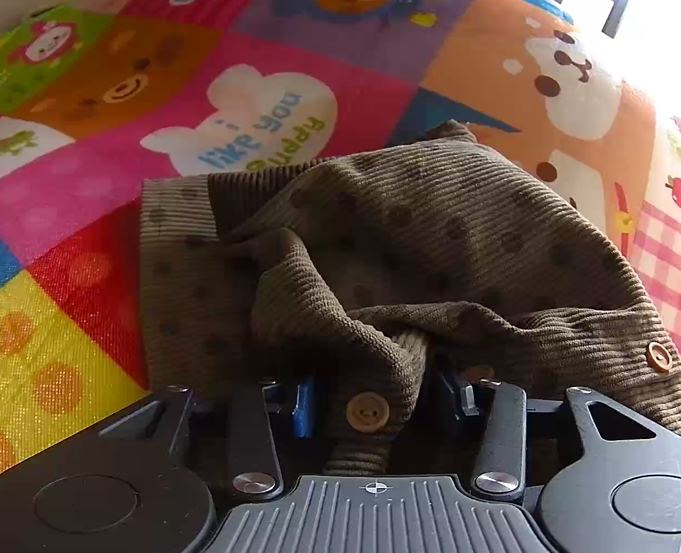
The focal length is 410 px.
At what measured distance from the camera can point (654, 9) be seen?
5.192 feet

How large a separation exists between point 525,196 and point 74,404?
199 mm

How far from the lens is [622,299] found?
128mm

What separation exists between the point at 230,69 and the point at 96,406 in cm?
30.1

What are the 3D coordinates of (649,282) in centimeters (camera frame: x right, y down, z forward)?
(21.3, 0.6, 22.9)

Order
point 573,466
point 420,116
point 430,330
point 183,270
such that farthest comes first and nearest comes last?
point 420,116, point 183,270, point 430,330, point 573,466

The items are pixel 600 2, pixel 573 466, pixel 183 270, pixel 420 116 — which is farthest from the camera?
pixel 600 2

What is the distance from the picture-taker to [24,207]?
0.192 metres

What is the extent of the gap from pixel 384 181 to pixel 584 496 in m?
0.134

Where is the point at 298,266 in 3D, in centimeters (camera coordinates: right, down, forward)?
(-1.4, -0.3, 13.8)

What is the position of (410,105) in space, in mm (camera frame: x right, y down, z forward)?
(51, -128, 287)

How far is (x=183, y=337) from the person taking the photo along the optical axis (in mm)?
160

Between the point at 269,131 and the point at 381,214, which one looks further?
the point at 269,131

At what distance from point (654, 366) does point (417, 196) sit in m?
0.109

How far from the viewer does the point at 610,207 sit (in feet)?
0.810

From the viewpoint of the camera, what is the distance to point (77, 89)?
1.094 feet

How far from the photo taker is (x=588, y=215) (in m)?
0.247

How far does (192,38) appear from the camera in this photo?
0.341 metres

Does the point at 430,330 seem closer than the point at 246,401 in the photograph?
No

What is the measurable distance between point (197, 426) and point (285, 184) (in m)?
0.111

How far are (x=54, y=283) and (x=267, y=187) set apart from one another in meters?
0.114

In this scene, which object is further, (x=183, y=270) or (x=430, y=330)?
(x=183, y=270)

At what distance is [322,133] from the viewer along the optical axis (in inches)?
11.60
